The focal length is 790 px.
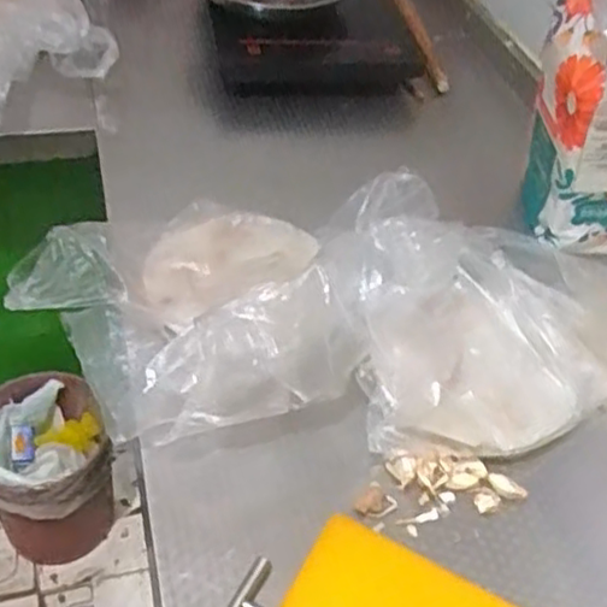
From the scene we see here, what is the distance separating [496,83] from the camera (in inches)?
42.51

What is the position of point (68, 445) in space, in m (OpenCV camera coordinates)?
(-0.376, 0.225, 1.279)

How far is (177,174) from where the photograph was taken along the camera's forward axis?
1.037 m

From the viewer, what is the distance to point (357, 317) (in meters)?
0.657

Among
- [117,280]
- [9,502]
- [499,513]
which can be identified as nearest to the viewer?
[499,513]

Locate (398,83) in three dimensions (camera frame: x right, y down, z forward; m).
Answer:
(0.124, -0.288, 1.026)

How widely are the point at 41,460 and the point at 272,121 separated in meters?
0.657

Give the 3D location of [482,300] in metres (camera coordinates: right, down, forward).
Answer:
(0.165, -0.003, 0.732)

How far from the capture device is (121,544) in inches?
54.31

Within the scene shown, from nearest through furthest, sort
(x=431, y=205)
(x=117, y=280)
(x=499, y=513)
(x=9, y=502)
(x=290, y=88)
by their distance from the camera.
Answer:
1. (x=499, y=513)
2. (x=117, y=280)
3. (x=431, y=205)
4. (x=290, y=88)
5. (x=9, y=502)

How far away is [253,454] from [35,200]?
0.570m

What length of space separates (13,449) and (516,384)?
901 mm

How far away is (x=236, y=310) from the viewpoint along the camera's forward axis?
59.5 centimetres

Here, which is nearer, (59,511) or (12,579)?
(59,511)

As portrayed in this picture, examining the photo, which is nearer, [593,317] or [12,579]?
[593,317]

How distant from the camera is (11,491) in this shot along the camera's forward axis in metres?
1.165

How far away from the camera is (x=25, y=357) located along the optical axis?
4.410 feet

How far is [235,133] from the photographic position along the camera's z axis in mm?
1019

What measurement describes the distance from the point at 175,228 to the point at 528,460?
39.5cm

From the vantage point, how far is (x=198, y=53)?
107.6cm

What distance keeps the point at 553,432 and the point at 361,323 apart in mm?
184

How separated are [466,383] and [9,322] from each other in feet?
2.824
